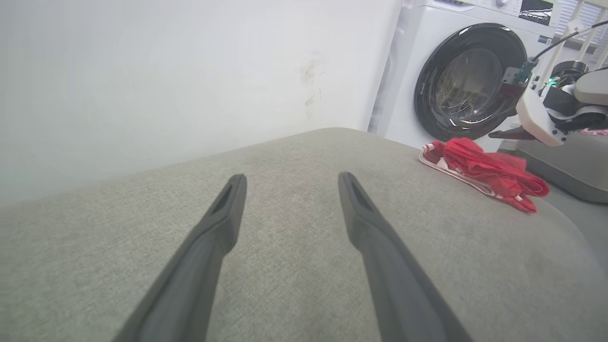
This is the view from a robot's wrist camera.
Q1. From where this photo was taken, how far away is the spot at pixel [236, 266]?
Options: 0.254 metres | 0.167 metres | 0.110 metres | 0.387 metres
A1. 0.167 metres

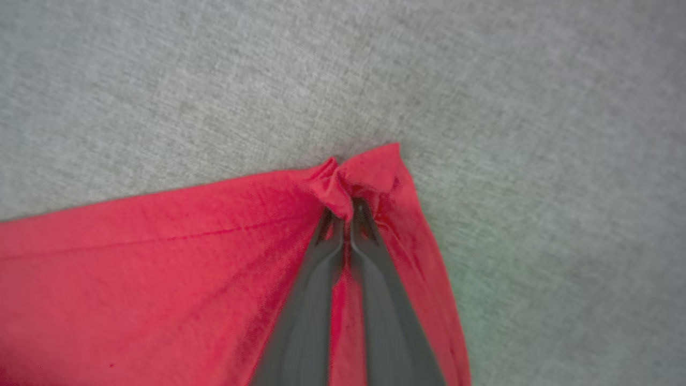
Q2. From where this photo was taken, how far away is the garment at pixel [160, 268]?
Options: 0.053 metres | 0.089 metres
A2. 0.089 metres

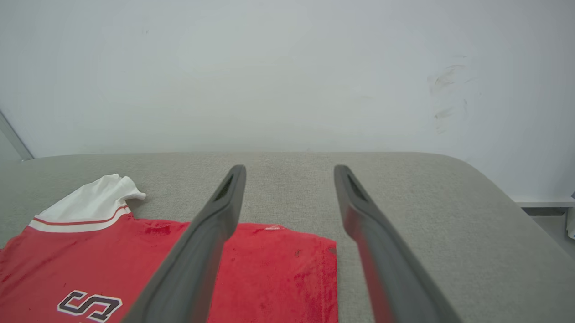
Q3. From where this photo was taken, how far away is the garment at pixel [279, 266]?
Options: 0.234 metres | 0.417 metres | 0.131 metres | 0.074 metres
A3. 0.234 metres

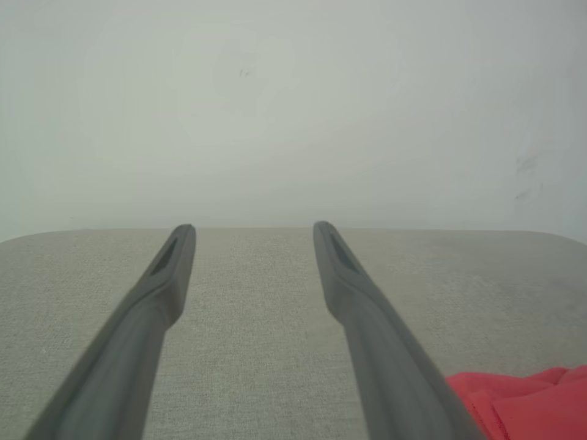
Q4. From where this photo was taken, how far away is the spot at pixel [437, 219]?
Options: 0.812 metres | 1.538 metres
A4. 0.812 metres

